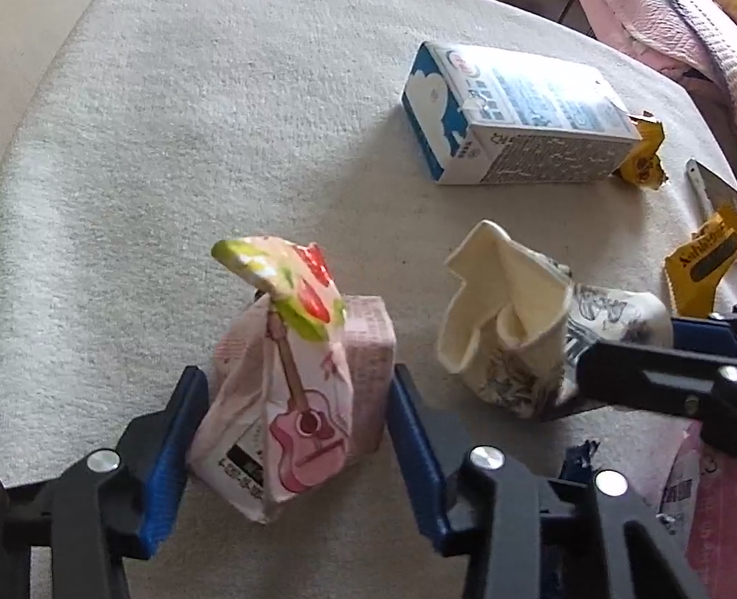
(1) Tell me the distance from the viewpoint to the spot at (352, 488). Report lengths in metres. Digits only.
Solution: 0.124
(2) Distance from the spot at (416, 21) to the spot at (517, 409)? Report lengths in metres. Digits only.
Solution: 0.224
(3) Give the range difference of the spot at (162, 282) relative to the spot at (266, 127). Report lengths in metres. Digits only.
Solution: -0.035
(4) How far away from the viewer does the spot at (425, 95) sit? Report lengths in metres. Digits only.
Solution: 0.164
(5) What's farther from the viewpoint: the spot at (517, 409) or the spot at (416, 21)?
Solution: spot at (416, 21)
